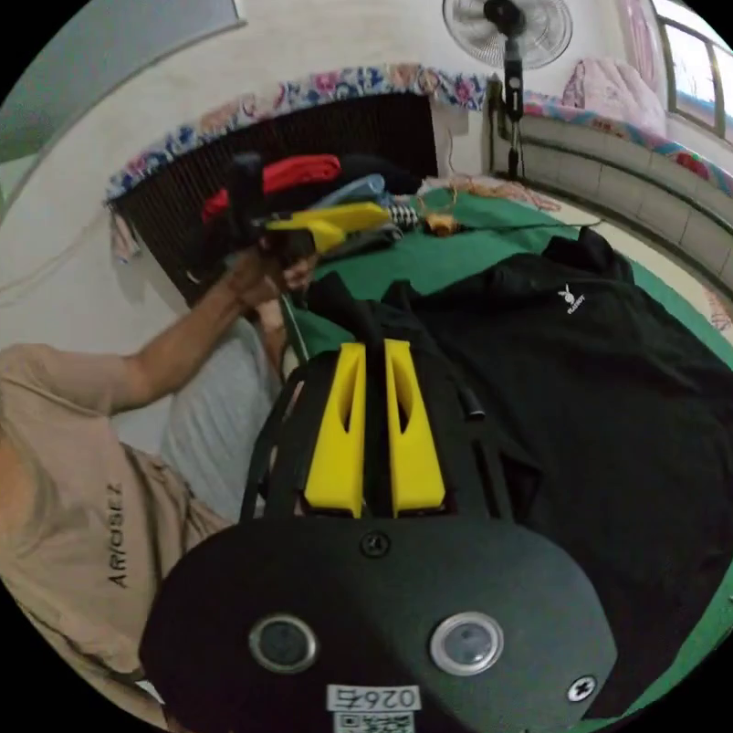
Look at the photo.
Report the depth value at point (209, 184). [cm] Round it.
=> 94 centimeters
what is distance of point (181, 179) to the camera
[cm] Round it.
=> 85 centimeters
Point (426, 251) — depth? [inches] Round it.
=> 30 inches
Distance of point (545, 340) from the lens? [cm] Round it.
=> 44 centimeters
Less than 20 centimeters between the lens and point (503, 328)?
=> no
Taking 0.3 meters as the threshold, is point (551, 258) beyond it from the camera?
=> yes
